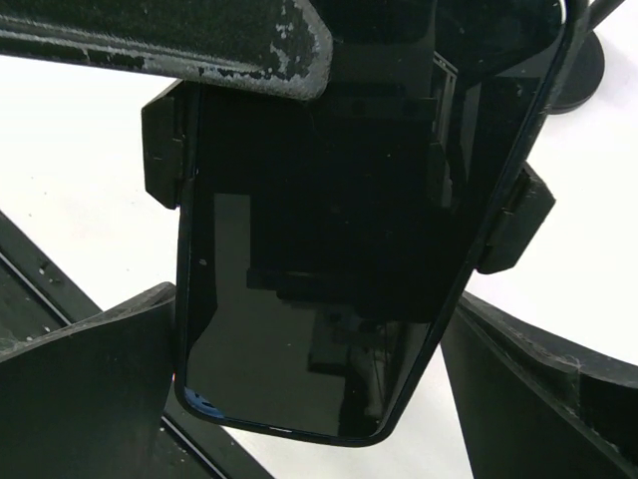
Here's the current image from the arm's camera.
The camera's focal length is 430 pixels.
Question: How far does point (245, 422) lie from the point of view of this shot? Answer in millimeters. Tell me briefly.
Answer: Roughly 140 millimeters from the viewpoint.

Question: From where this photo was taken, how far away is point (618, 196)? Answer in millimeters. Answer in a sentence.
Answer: Point (618, 196) sits about 415 millimeters away.

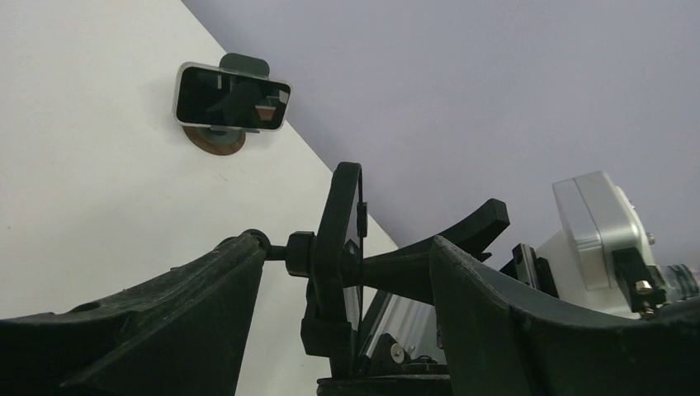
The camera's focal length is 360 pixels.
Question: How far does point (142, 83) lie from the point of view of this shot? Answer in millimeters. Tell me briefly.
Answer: Roughly 479 millimeters from the viewpoint.

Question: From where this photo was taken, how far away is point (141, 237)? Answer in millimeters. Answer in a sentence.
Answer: Point (141, 237) sits about 400 millimeters away.

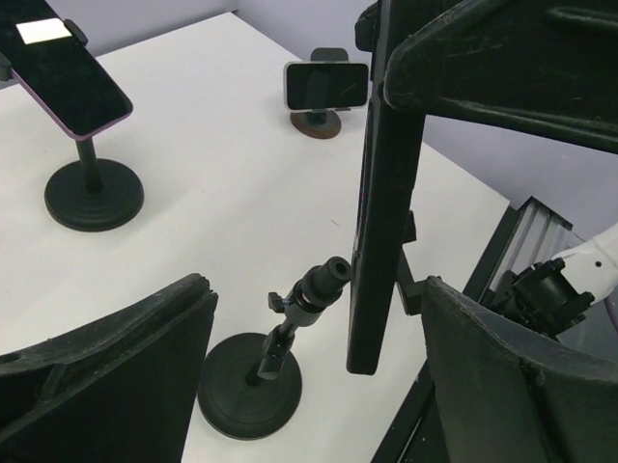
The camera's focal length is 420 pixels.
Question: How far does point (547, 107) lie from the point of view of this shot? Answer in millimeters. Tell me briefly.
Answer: Roughly 93 millimeters from the viewpoint.

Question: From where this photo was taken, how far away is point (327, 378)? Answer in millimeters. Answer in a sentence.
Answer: Point (327, 378) sits about 482 millimeters away.

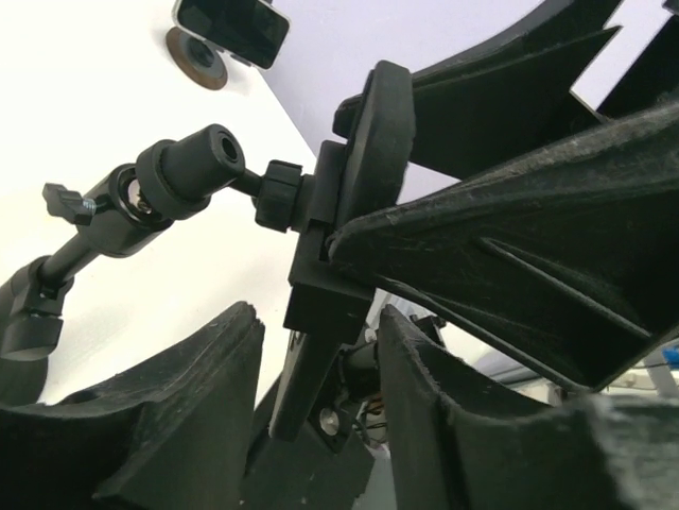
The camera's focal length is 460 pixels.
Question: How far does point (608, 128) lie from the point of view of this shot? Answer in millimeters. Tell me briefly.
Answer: Roughly 103 millimeters from the viewpoint.

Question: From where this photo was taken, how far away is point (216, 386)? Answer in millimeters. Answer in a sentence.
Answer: Point (216, 386) sits about 97 millimeters away.

